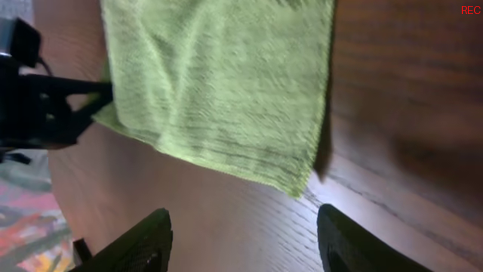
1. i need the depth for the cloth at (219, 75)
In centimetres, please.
17 centimetres
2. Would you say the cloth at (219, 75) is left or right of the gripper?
left
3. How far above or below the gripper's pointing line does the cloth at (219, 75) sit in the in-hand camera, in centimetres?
4 centimetres up
